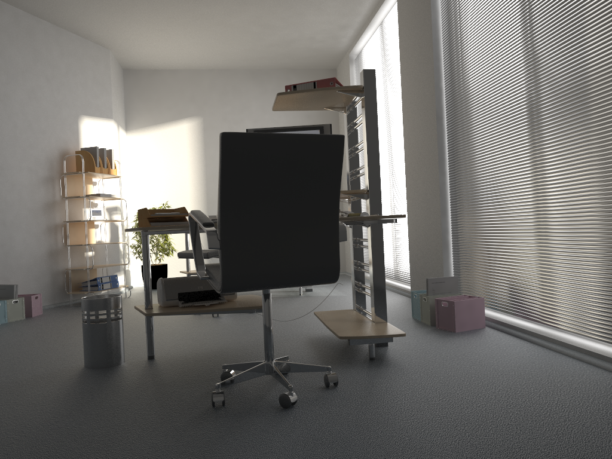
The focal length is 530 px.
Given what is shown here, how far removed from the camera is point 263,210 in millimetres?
2012

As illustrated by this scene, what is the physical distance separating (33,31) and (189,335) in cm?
384

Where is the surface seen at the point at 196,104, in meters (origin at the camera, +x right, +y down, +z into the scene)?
(-1.53, -1.76, 7.43)

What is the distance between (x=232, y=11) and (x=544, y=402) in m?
4.91

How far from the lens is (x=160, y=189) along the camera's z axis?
7.36 meters

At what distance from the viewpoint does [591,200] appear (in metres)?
2.52

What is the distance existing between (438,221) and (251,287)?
2520mm

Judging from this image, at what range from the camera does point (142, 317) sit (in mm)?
4509

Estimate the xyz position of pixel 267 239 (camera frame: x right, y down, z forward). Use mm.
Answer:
(-148, 40, 2031)

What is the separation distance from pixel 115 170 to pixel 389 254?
319 centimetres

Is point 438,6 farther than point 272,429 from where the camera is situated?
Yes

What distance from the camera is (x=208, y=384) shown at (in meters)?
2.40

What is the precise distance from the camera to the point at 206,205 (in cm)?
744

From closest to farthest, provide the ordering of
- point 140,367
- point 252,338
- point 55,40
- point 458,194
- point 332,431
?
point 332,431 < point 140,367 < point 252,338 < point 458,194 < point 55,40

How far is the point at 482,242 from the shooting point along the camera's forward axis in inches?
143

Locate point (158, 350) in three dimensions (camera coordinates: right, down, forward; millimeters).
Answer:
(-883, 723, 3165)

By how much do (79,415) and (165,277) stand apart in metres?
4.86

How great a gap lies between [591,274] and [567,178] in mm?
497

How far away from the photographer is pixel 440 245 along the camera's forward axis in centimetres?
418

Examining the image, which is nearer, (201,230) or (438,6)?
(201,230)

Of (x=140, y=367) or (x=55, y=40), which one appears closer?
(x=140, y=367)

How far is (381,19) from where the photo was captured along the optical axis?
5.79 metres

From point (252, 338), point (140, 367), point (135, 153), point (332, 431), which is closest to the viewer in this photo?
point (332, 431)
